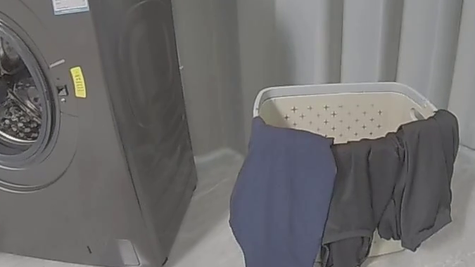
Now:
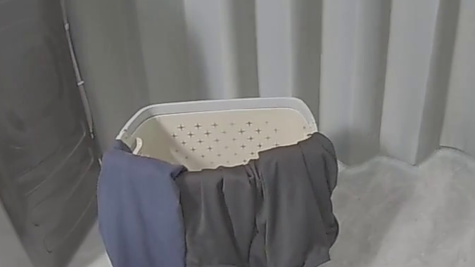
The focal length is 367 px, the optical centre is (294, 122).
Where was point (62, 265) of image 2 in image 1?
[167, 248]
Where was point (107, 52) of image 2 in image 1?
[197, 40]
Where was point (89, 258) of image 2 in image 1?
[194, 239]
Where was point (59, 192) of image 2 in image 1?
[168, 173]
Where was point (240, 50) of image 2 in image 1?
[331, 41]
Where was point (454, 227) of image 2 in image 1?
out of view
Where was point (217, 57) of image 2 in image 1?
[309, 48]
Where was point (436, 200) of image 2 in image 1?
out of view
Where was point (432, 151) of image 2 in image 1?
out of view
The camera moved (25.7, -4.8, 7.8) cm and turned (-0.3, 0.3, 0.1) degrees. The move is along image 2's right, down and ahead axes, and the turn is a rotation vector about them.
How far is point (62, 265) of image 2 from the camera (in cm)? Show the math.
Match in image 1: (167, 248)
Lens distortion: too large to triangulate
Estimated depth ≈ 77.1 cm
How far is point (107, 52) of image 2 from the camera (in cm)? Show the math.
Match in image 1: (197, 40)
Lens distortion: too large to triangulate
Estimated depth ≈ 102.4 cm
